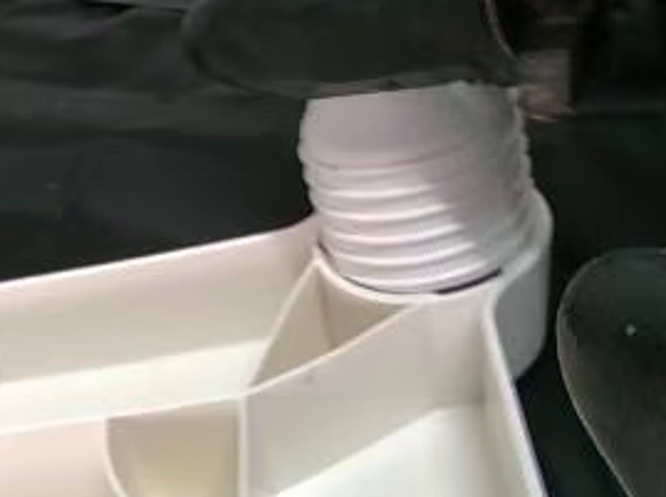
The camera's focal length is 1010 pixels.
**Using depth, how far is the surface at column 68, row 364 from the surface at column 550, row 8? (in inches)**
roughly 5.7 inches

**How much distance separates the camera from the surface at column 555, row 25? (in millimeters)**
170 millimeters or so.

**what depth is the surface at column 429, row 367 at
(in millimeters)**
Approximately 223 millimeters.

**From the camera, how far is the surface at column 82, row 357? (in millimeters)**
Estimated at 249 millimeters.

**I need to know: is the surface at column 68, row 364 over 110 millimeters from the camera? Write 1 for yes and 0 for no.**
1

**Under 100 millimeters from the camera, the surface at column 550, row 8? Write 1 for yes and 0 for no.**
0

